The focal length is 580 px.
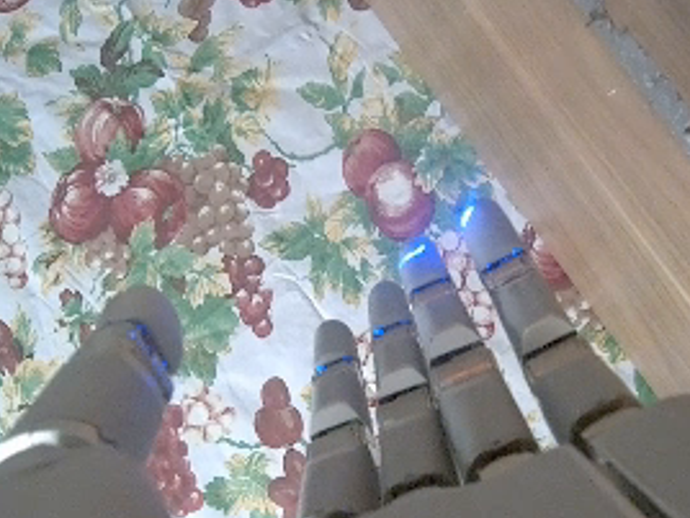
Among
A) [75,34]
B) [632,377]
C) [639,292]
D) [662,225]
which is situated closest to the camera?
[662,225]

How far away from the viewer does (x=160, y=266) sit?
20.91 inches

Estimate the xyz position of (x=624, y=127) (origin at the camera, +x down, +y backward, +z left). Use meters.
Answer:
(-0.056, -0.273, -0.133)

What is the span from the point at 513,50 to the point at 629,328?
215mm

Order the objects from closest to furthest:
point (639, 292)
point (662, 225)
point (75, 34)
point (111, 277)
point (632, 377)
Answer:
point (662, 225)
point (639, 292)
point (632, 377)
point (111, 277)
point (75, 34)

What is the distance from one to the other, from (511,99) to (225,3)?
1.008 ft

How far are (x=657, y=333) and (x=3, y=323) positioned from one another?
54.6 cm

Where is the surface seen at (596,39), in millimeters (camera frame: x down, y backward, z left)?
(-85, -254, -109)

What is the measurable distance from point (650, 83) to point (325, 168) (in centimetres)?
32.0

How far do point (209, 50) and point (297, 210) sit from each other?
0.517 feet

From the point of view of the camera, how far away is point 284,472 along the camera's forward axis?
479 mm

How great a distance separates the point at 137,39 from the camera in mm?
574

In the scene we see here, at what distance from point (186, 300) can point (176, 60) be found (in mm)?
200

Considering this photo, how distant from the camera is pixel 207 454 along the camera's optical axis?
0.492 metres

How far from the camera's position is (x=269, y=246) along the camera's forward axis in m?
0.519

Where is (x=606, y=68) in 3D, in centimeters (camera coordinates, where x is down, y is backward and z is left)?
(-7.6, -26.0, -11.7)

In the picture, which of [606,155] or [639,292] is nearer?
[606,155]

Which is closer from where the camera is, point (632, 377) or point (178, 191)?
point (632, 377)

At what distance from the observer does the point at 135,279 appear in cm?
53.3

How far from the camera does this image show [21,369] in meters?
0.535

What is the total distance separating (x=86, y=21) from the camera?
0.586 metres

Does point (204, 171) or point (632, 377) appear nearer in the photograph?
point (632, 377)

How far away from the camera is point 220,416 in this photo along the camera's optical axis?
49.7cm
